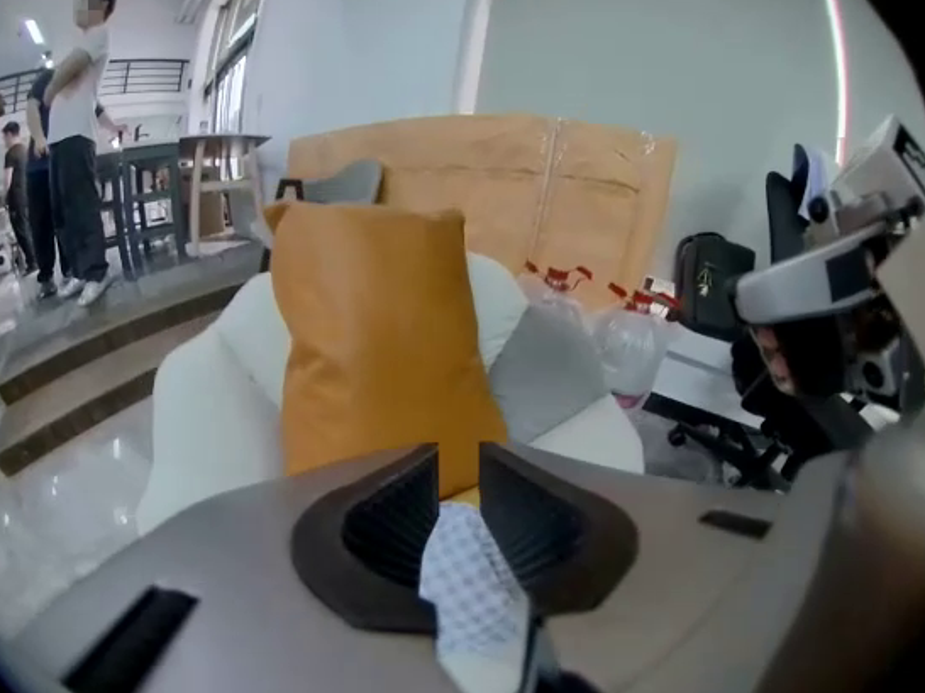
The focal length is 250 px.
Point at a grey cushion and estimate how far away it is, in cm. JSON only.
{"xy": [548, 371], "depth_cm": 51.3}
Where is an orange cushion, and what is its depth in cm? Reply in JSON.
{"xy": [371, 285], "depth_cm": 33.1}
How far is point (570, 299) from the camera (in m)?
0.688
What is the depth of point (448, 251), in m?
0.407
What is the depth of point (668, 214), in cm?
82.6
